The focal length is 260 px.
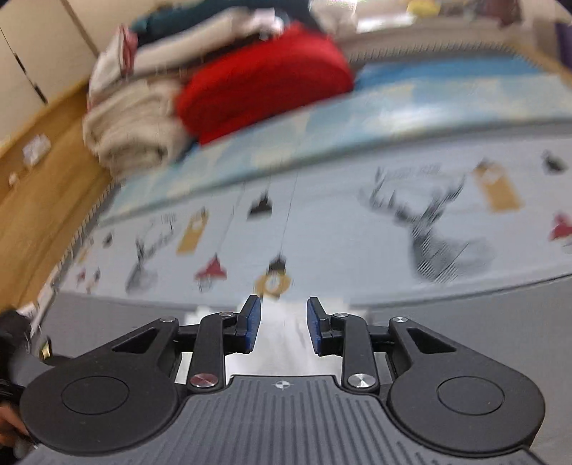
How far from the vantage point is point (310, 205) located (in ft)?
1.570

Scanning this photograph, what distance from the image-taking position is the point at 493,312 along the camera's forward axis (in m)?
0.232

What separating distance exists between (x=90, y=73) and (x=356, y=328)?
170.2cm

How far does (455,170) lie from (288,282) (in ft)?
1.127

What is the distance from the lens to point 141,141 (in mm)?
856

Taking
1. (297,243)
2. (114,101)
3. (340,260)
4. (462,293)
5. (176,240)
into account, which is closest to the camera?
(462,293)

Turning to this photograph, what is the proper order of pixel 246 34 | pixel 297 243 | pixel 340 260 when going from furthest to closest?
pixel 246 34
pixel 297 243
pixel 340 260

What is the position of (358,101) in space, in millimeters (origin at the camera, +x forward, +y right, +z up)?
(634, 204, 373)

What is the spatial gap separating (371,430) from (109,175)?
58.21 inches

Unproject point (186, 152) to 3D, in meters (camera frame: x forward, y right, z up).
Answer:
(0.930, -0.362, 0.332)

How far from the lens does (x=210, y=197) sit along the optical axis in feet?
2.130

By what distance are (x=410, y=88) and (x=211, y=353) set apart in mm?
779

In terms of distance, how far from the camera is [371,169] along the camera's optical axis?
0.472m

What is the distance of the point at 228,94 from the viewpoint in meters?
0.712

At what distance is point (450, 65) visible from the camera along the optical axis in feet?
2.019

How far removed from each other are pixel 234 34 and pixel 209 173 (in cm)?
46.3

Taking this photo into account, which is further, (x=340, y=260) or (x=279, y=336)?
(x=340, y=260)

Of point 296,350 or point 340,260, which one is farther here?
point 340,260

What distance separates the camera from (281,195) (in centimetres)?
53.3

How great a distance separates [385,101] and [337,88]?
15.3 cm

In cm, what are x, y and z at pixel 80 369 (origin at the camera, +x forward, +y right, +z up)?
(5.0, -5.4, -3.4)

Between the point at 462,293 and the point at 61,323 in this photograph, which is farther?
the point at 61,323

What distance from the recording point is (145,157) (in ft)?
3.083
